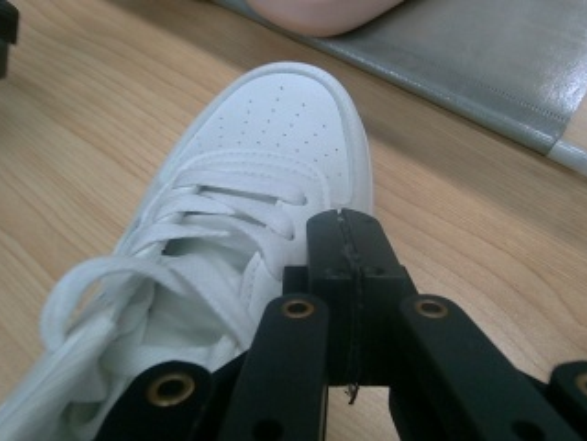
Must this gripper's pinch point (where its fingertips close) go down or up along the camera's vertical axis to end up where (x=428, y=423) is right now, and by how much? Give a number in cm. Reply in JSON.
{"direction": "down", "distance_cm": 2.6}

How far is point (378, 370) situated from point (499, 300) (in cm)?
12.9

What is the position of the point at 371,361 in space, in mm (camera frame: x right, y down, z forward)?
(15, 28, 78)

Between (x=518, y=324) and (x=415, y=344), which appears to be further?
(x=518, y=324)

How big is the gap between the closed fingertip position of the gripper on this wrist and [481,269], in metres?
0.111

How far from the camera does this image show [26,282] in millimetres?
202

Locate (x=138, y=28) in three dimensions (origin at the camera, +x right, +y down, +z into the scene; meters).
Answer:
(-0.114, -0.141, 0.294)

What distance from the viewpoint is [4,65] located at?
0.223 m

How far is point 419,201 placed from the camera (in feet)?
0.686

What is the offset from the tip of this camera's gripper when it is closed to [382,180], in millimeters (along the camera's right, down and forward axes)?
(36, -28, 104)

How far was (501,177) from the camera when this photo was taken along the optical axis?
0.696 ft

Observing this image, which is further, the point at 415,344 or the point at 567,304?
the point at 567,304

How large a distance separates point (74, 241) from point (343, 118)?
15.3 cm

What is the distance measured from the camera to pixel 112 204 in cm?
22.1

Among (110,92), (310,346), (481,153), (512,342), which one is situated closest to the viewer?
(310,346)

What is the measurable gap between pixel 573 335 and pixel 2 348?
25.8 cm

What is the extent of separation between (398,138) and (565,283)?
11.2 centimetres

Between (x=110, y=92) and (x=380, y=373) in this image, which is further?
(x=110, y=92)

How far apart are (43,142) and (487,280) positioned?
10.37 inches

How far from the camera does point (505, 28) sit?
10.38 inches

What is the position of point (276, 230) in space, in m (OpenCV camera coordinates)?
(-0.006, 0.003, 0.132)

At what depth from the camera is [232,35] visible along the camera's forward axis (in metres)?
0.284

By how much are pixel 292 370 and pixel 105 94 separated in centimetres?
26.1

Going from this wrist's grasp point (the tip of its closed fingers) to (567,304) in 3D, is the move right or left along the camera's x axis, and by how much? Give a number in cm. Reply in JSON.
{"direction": "right", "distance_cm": 11.4}

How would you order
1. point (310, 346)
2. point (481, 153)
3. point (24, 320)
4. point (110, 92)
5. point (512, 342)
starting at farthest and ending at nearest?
point (110, 92) → point (481, 153) → point (24, 320) → point (512, 342) → point (310, 346)

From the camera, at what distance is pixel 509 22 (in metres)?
0.266

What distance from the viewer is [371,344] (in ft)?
0.258
